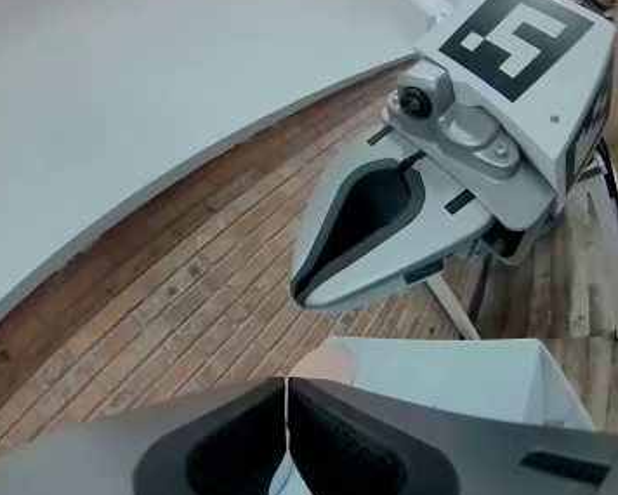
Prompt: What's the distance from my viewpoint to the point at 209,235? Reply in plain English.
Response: 79.1 centimetres, roughly.

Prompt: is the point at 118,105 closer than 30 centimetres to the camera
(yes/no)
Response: no

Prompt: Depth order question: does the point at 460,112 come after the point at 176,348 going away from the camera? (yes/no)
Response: no

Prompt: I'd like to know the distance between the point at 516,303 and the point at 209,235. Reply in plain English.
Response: Estimated: 168.7 centimetres.

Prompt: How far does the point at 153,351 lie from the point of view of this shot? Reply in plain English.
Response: The point at 153,351 sits about 62.2 centimetres away.

